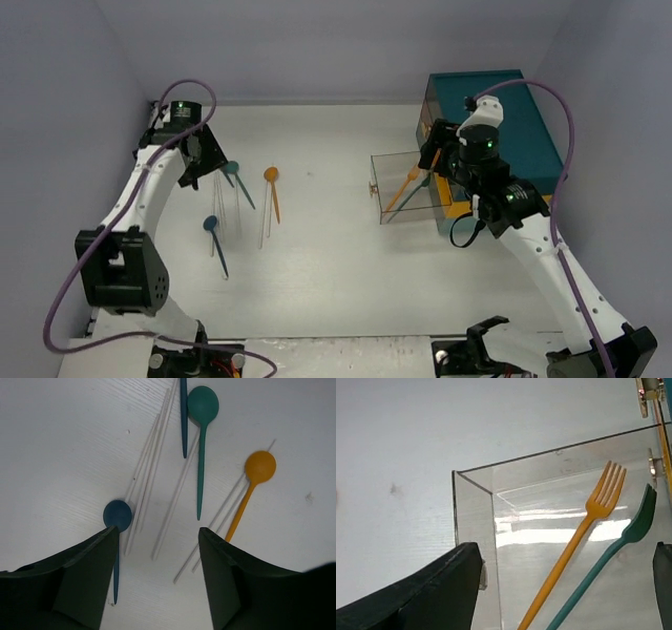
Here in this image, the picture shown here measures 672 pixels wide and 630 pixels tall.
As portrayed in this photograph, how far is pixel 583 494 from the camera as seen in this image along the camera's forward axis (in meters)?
0.439

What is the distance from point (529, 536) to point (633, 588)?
121 millimetres

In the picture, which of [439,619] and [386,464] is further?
[386,464]

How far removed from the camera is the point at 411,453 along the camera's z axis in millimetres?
535

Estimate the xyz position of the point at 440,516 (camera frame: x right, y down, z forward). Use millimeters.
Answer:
(-71, 14, 496)

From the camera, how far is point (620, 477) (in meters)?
0.332

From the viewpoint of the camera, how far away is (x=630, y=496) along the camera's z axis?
419 mm

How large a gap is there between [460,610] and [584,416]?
14.67 inches

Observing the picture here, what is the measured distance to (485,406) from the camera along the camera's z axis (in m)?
0.514

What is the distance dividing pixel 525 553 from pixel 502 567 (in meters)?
0.029

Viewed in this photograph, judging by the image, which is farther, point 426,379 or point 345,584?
point 426,379

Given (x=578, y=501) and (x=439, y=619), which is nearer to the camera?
(x=439, y=619)

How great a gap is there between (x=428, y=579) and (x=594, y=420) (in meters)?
0.384

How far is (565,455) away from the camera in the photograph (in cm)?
32.0

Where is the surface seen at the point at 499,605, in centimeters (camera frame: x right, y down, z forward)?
(-0.3, 10.5, 44.2)

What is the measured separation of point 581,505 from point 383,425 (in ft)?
0.941

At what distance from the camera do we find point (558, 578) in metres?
0.425

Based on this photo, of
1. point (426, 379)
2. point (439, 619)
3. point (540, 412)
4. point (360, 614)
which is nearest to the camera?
point (360, 614)

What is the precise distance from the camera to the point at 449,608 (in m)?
0.119

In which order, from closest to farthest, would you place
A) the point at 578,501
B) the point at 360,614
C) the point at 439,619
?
1. the point at 360,614
2. the point at 439,619
3. the point at 578,501

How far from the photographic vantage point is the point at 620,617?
393 millimetres

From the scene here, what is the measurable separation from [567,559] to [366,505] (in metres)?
0.264

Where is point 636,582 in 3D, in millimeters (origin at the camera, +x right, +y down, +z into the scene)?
(129, 77, 396)
